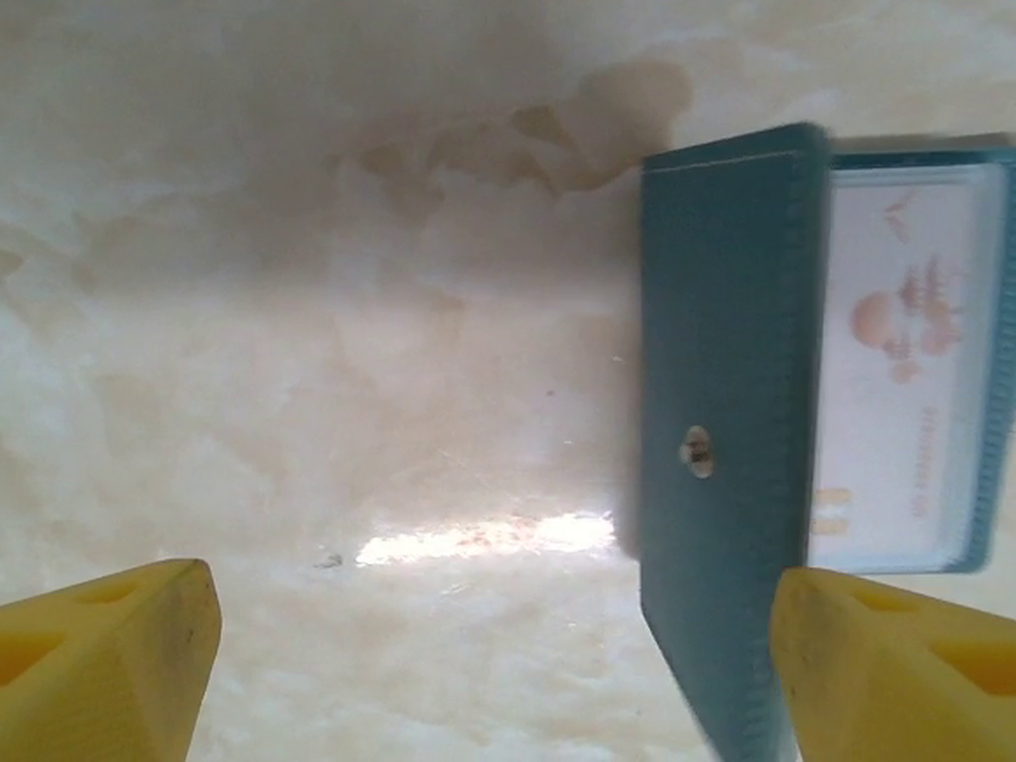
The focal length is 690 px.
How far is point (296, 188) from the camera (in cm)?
16.0
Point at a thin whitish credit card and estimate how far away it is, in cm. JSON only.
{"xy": [915, 244], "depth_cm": 15.7}
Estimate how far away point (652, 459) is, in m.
0.16
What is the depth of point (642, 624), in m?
0.18
